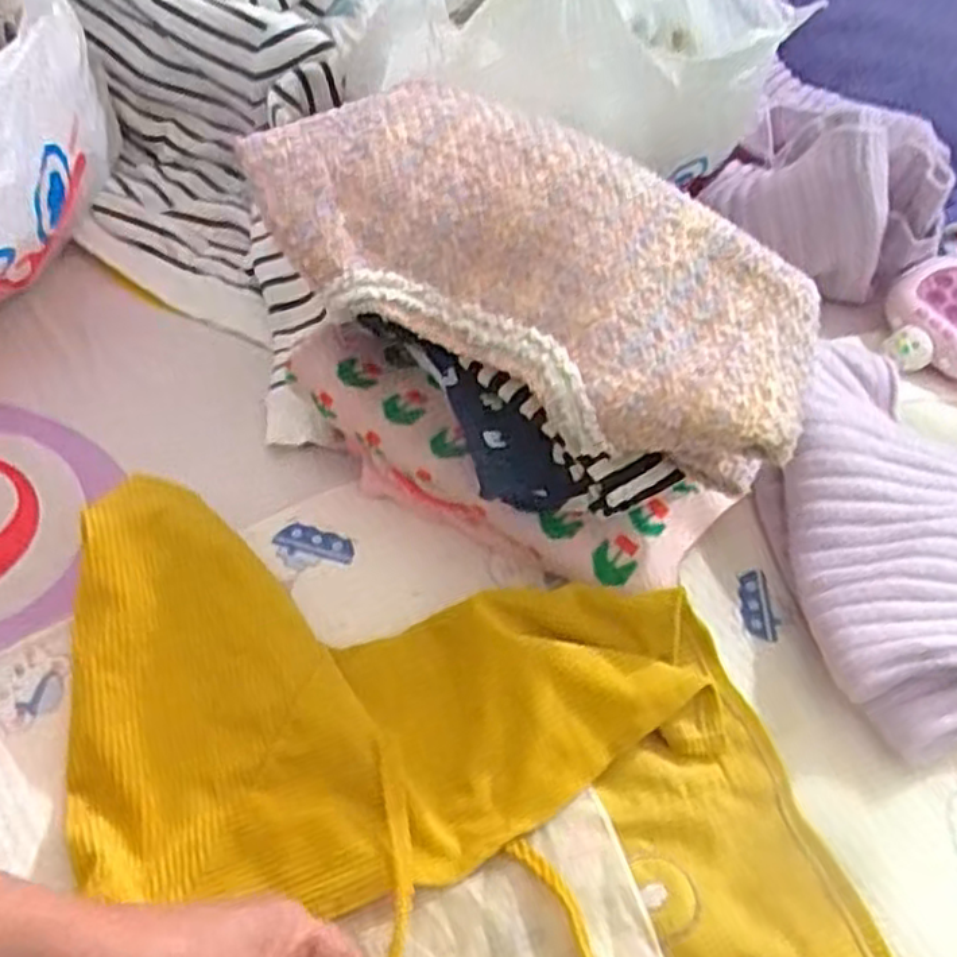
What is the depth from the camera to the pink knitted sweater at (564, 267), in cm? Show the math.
Opposite edges: (238, 142), (795, 448)
Physical size across the line of sight ≈ 34.5 cm
Size in the image = sqrt((795 - 238)^2 + (448 - 142)^2) = 636 px
Focal length ≈ 940 px
Depth = focal length * physical size / size in the image = 940 * 34.5 / 636 = 51.0 cm
